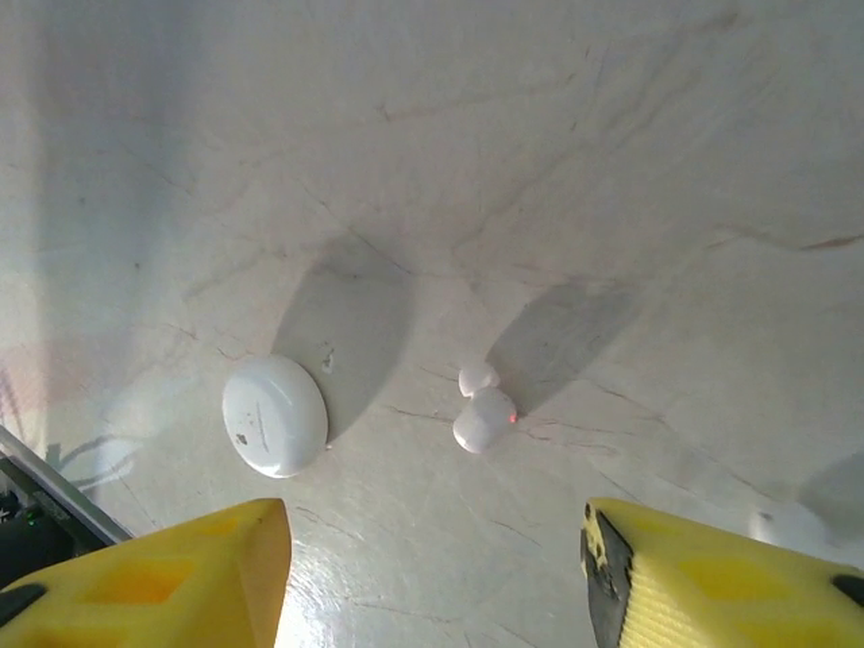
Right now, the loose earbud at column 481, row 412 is six centimetres from the gripper tips.
